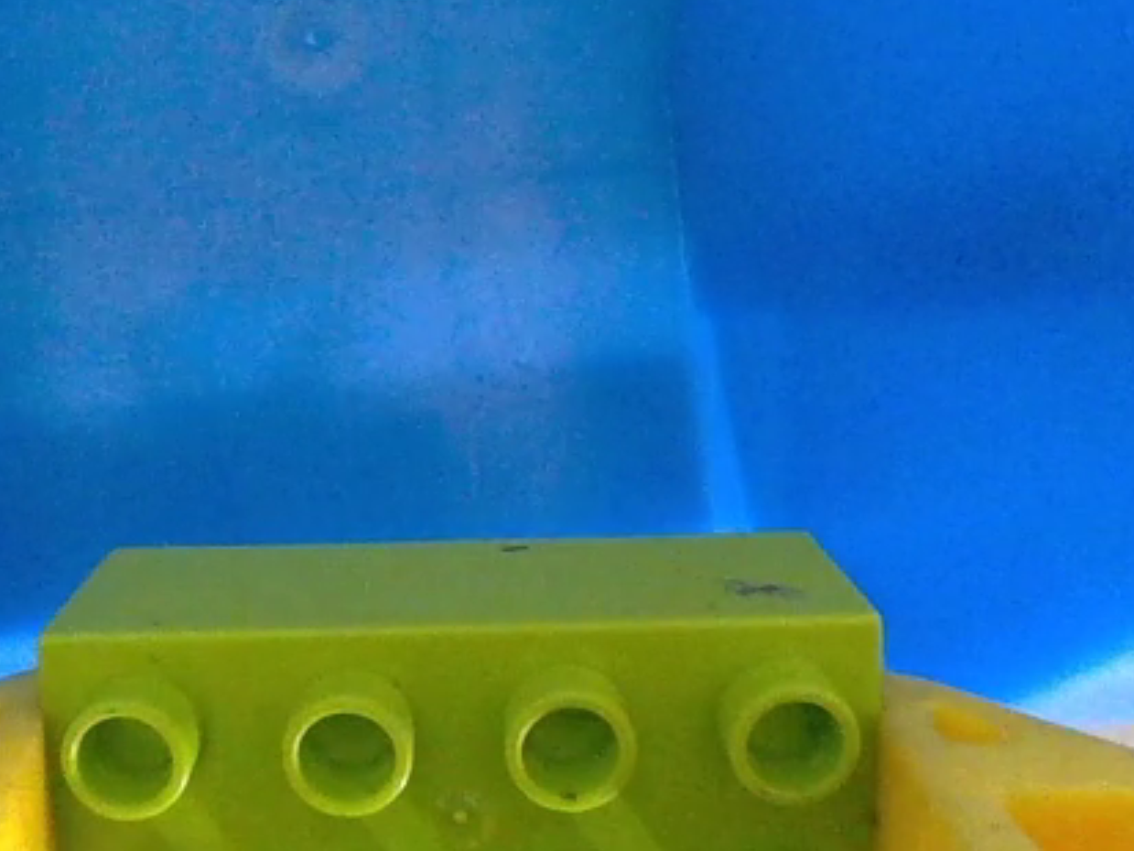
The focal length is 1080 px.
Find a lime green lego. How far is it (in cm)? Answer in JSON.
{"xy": [542, 761], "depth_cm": 8.0}
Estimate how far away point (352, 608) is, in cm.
8.4
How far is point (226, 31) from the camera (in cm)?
17.4
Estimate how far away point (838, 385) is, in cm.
15.6
